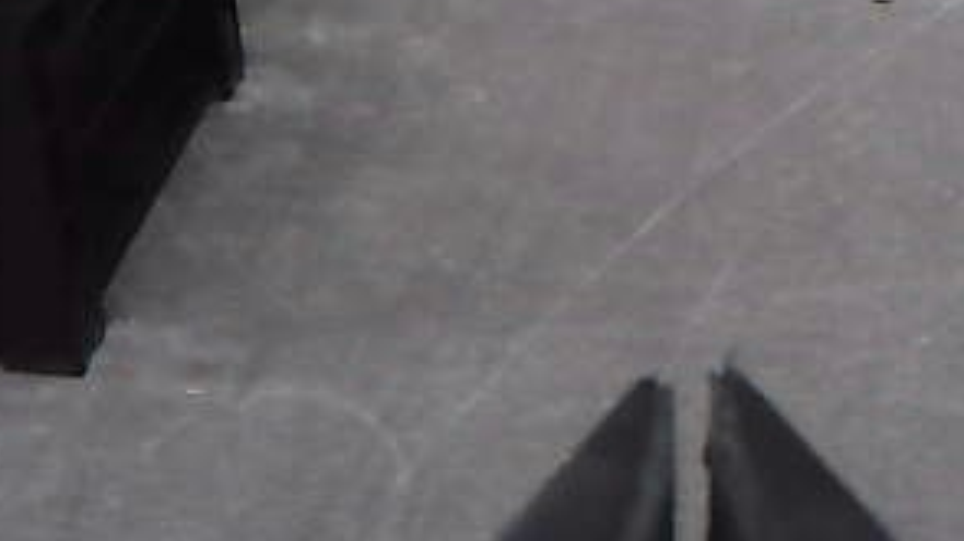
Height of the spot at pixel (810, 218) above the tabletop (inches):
0.0
